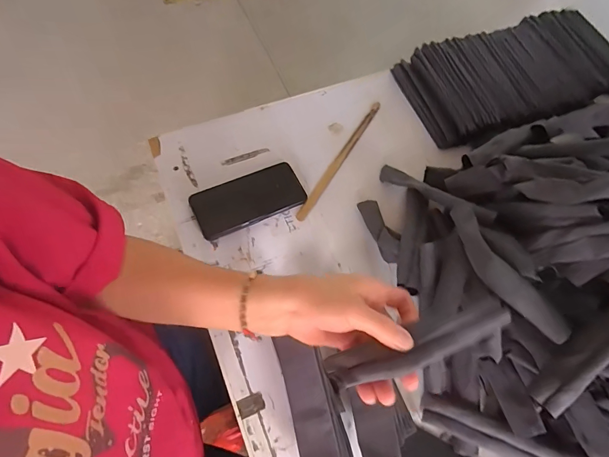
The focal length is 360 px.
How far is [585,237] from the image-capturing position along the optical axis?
381 millimetres

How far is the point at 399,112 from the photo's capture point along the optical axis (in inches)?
25.13

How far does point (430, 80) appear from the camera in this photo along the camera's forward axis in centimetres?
63.8

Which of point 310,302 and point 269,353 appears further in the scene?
point 269,353

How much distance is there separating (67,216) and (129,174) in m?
1.245

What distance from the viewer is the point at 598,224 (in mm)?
363

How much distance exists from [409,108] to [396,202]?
196 mm

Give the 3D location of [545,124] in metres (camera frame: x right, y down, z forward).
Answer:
(0.379, -0.164, 0.562)

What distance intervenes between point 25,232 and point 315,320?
23.0 centimetres

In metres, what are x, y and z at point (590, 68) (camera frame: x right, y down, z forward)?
(0.493, -0.276, 0.616)

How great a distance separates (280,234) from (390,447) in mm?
302

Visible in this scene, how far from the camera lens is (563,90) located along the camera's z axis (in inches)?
23.71

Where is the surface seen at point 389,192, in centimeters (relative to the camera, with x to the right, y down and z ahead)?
(13.6, -5.8, 57.0)

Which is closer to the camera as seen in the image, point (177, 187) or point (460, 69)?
point (177, 187)

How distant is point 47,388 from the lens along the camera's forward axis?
9.04 inches

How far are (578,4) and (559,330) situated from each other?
706mm

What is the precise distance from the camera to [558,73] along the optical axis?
0.616 meters

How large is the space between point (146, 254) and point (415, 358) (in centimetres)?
27.6

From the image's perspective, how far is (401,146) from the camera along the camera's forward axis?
619mm

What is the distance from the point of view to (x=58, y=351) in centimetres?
24.4

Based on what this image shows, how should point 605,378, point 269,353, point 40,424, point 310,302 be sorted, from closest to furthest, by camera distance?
point 40,424, point 310,302, point 605,378, point 269,353

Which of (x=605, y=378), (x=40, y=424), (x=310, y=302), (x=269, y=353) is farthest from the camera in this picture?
(x=269, y=353)

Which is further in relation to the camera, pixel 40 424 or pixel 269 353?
pixel 269 353
